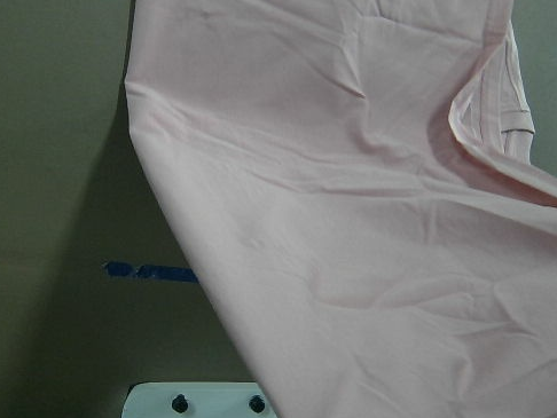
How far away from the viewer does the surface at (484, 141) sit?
Approx. 47.8 centimetres
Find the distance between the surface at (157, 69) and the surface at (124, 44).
Approx. 2.8 centimetres
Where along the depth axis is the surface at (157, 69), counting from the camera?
Approx. 37.4 centimetres
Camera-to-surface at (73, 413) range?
Approx. 37.7 centimetres
